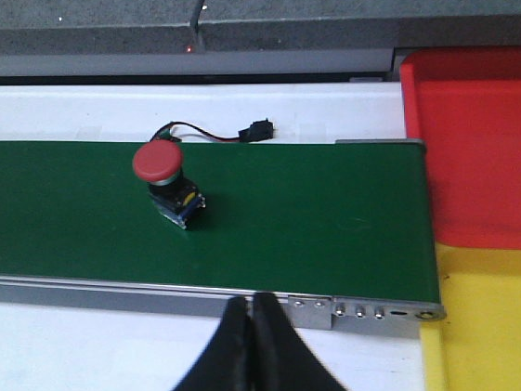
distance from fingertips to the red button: 9.5 inches
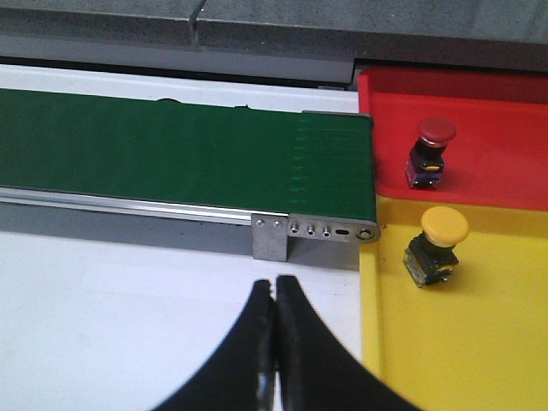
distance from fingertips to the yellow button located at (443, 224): 10.7 inches
